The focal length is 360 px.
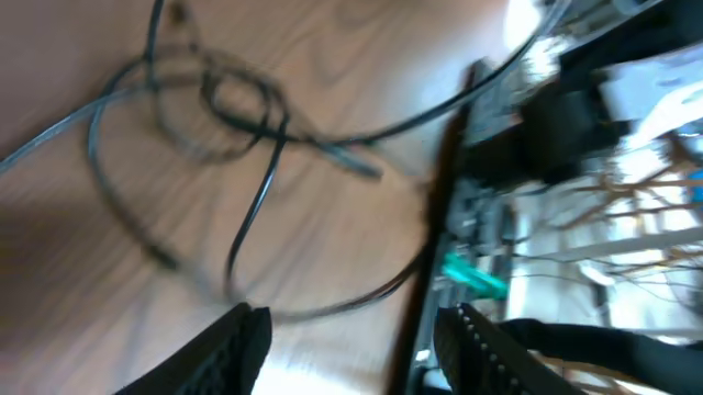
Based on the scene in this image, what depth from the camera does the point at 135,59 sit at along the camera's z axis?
262mm

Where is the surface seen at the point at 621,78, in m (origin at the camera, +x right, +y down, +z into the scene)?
(0.220, -0.099, 0.291)

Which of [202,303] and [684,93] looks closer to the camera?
[202,303]

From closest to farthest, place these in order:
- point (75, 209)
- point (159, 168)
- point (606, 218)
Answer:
point (75, 209), point (159, 168), point (606, 218)

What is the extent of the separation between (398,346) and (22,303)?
261mm

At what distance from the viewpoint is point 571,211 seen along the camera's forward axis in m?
2.30

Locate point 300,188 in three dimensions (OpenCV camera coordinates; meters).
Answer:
(-0.046, -0.009, 0.307)

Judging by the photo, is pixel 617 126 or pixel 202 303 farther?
pixel 617 126

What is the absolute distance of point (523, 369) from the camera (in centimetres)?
6.2

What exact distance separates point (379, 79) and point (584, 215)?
8.221ft

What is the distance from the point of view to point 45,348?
19.0 centimetres

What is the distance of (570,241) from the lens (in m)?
2.17

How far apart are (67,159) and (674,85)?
1.431ft

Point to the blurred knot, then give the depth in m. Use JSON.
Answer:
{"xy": [221, 104], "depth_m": 0.290}

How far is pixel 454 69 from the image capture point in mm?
505

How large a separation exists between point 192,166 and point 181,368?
8.91 inches

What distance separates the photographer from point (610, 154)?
1.021 feet

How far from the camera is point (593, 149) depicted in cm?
30.2
